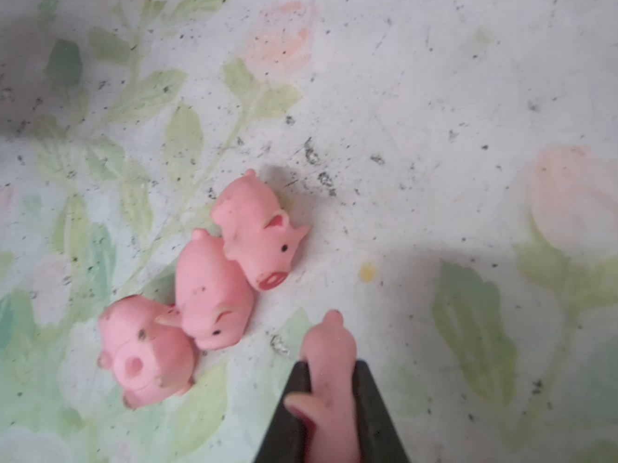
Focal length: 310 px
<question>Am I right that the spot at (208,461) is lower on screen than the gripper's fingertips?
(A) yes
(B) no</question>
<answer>(A)</answer>
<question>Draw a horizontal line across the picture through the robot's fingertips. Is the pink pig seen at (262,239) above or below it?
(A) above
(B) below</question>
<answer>(A)</answer>
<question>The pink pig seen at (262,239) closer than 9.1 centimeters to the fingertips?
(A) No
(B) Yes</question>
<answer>(B)</answer>
